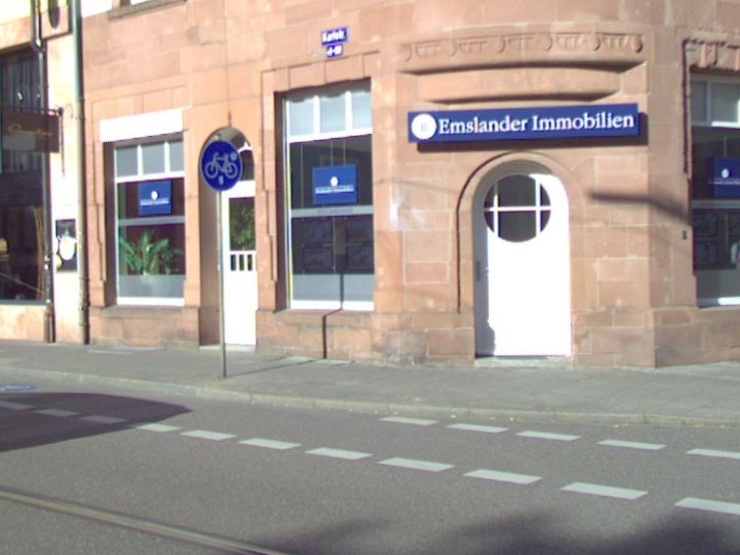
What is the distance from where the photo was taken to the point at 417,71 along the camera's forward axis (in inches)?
495

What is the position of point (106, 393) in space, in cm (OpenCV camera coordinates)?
(-297, 128, 1141)

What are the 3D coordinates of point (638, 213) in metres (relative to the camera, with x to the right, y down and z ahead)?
(3.12, -0.74, 12.62)

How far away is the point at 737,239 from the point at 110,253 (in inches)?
375

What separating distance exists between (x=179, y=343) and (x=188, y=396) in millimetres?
3646

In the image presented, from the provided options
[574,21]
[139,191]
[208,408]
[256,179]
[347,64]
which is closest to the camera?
[208,408]

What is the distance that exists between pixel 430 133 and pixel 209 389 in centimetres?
398

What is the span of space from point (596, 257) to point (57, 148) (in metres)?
8.67

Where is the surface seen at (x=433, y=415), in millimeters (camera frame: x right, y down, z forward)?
(569, 1267, 9933)

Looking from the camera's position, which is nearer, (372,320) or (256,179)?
(372,320)

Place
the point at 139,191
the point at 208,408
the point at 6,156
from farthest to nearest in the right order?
the point at 6,156 → the point at 139,191 → the point at 208,408

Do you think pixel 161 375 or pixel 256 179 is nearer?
pixel 161 375

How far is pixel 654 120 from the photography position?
41.4 feet

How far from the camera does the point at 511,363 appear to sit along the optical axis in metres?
12.7

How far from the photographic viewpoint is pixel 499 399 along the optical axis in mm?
10455

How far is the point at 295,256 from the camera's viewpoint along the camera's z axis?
46.8 feet

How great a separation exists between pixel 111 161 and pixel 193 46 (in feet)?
8.43

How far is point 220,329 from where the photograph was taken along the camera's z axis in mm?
15009

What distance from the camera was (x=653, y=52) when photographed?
41.3ft

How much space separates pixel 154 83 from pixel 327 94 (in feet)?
9.88

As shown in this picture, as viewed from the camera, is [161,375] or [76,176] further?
[76,176]

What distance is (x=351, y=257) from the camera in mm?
15456

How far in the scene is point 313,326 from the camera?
13.4 meters
